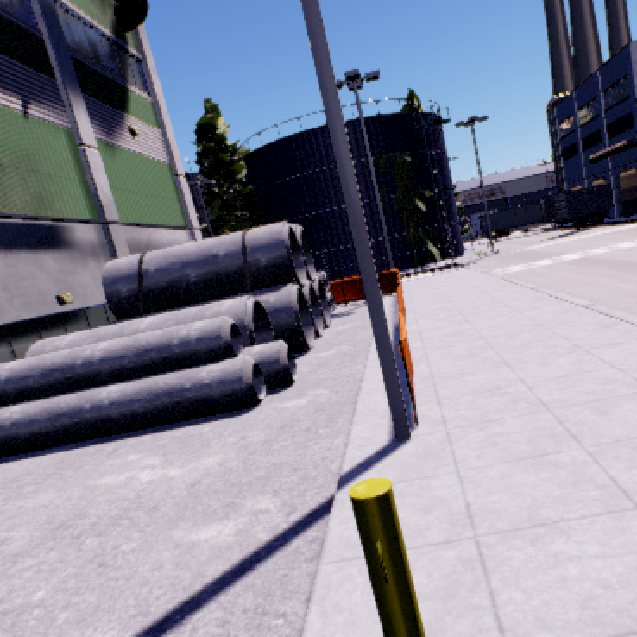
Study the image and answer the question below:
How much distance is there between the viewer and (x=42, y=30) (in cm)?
1906

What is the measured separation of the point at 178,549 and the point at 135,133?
69.2ft

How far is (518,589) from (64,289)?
16013mm

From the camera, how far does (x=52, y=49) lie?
1910 cm

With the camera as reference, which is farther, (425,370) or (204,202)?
(204,202)

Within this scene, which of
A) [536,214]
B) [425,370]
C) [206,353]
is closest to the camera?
[425,370]

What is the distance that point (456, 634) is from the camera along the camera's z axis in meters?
3.08

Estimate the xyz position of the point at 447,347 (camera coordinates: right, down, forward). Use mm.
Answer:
(2712, 629, 11199)

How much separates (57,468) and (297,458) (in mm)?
4824

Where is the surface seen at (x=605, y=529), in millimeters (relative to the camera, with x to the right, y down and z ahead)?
(2083, 1531, 3692)

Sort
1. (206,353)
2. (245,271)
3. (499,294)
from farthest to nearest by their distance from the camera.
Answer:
(499,294), (245,271), (206,353)

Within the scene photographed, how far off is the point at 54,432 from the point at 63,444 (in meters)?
0.35

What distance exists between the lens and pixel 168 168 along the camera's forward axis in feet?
87.9

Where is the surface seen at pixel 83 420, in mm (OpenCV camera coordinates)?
(-4402, 1987, 10982)

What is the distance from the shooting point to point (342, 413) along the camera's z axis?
8.83m

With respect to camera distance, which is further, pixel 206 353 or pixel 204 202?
pixel 204 202

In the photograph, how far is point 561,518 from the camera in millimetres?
3970

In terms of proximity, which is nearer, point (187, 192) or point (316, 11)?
point (316, 11)

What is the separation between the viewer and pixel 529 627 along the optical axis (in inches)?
117

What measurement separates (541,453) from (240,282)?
40.3 ft

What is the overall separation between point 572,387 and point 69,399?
9.20m

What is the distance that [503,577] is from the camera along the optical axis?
348 cm

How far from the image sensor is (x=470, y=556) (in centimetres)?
381
